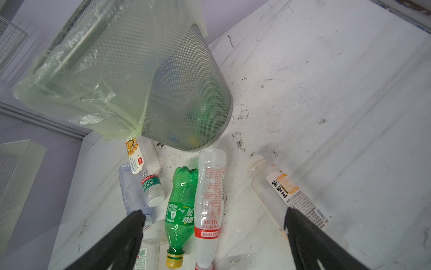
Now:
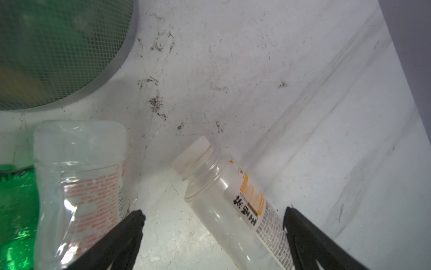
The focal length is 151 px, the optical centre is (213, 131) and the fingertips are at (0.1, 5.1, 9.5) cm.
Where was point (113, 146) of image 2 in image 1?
[221, 159]
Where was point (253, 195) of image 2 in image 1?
[287, 184]
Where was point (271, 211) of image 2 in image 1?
[302, 197]
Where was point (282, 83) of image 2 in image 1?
[322, 120]
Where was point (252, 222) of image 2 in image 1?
[283, 196]
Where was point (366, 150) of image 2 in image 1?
out of view
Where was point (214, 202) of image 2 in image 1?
[263, 185]
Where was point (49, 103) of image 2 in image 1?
[200, 147]
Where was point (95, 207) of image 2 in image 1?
[213, 181]
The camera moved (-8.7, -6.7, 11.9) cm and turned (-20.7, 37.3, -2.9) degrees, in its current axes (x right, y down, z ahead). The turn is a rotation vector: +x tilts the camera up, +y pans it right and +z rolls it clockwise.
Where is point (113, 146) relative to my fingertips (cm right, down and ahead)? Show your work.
Match in image 1: (221, 159)
Lens distortion: small, but non-square pixels can throw off triangulation
Depth ≈ 12.0 cm
Right of the camera = (x - centre x) · depth / focal length = (113 - 213) · 12.0 / 151 = -7.9 cm
Down from the camera = (y - centre y) · depth / focal length = (146 - 131) · 12.0 / 151 = 1.2 cm
From the fingertips = (right, down, depth) - fingertips = (-7.9, 1.2, 12.0) - (0.1, 5.1, 9.5) = (-8.0, -3.9, 2.5) cm
Is that point where the fingertips would close? no
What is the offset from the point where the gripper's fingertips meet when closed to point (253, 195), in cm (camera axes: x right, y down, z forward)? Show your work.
Match in image 1: (287, 184)
Lens distortion: small
Without the rotation = (287, 184) rotated by (20.7, -37.3, 2.9) degrees = (180, 125)
Shift in x = 180 - 253 = -73 px
Pixels from centre = 180 - 213 = -33 px
Depth = (focal length · move right - pixels from centre · move ahead) / shift = (151 · (-8.7) - (-33) · 11.9) / (-73) = (-1313.7 - (-392.7)) / (-73) = -921 / (-73) = 12.6 cm
Right of the camera ≈ 3.4 cm
Down from the camera ≈ 5.0 cm
From the fingertips = (right, down, depth) - fingertips = (3.4, 5.0, 12.6) - (0.1, 5.1, 9.5) = (3.3, -0.1, 3.1) cm
Is that point where the fingertips would close? no
